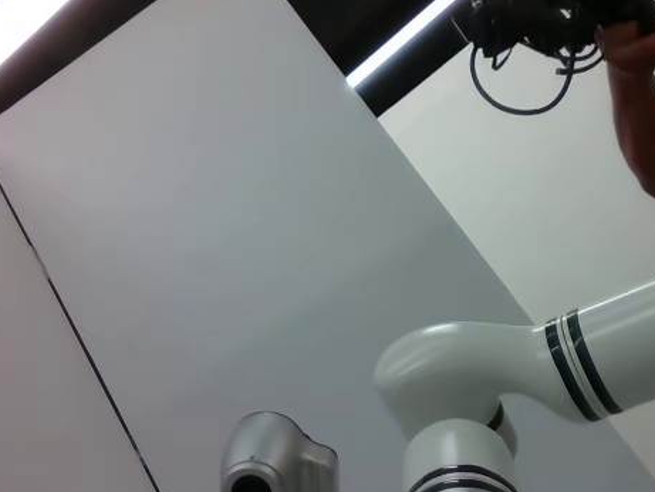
checking depth order, the spot at (172, 159) or the spot at (323, 33) nearer the camera? Return JSON.
Answer: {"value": "spot at (172, 159)"}
Tell me if the spot at (95, 123) is beyond 170 centimetres from the camera. Return JSON.
Answer: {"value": false}
Tell me the distance from the camera to the spot at (539, 275). Report lengths in centimeters. Return JSON.
Answer: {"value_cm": 185.1}
How far from the spot at (172, 159) is the spot at (323, 33)? Report lengths in centimeters. Return JSON.
Answer: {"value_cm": 279.3}
From this vantage point, how far off is the spot at (165, 424)? Report lengths in centimeters. Return JSON.
Answer: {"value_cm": 101.9}
